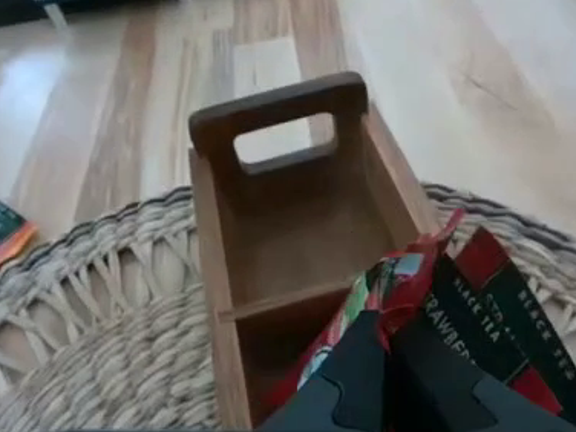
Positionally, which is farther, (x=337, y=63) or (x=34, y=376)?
(x=337, y=63)

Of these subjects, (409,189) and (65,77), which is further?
(65,77)

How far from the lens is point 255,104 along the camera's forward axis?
18.5cm

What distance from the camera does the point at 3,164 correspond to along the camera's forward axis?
31.9 cm

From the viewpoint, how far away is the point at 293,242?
0.671ft

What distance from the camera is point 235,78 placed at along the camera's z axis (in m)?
0.336

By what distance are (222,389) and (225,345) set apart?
0.044ft

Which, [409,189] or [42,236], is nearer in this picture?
[409,189]

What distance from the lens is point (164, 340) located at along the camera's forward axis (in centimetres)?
20.9

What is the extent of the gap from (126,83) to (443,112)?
216mm

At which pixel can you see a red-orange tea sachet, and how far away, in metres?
[406, 278], 0.104 metres

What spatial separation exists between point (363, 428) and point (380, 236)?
0.143 meters

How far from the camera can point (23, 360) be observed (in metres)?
0.218

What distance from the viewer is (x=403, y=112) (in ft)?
0.927

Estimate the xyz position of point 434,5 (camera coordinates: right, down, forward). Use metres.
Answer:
(0.106, -0.151, 0.354)

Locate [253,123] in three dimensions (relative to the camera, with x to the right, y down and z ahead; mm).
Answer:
(-12, -34, 189)

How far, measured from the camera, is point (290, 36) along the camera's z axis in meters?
0.360

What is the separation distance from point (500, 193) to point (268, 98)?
0.397 ft
